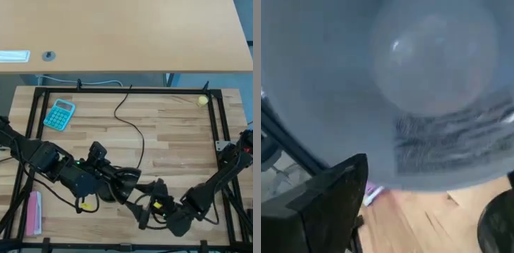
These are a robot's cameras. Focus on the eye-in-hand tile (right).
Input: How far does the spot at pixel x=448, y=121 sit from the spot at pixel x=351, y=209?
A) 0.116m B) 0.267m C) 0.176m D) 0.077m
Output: D) 0.077m
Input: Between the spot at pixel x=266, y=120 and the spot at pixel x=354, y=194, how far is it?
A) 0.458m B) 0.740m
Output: A) 0.458m
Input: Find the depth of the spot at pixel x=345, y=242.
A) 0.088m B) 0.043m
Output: A) 0.088m
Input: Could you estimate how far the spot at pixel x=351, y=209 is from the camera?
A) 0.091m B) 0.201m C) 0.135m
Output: A) 0.091m
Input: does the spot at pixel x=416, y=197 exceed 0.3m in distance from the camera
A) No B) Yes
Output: B) Yes
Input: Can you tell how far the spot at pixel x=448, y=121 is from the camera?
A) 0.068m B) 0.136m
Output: B) 0.136m
